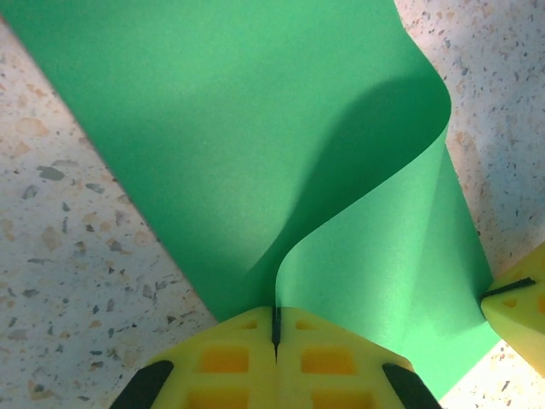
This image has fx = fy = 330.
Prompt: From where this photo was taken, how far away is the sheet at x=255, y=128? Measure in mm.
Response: 88mm.

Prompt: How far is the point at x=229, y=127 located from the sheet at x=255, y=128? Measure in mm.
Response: 7mm.

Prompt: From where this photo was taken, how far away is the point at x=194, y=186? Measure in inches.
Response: 3.3in.

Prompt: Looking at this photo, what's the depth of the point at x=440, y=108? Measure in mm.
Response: 109mm.

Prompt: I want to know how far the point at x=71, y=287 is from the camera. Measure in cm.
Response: 7.8cm.

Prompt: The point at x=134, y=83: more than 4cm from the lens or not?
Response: Yes.

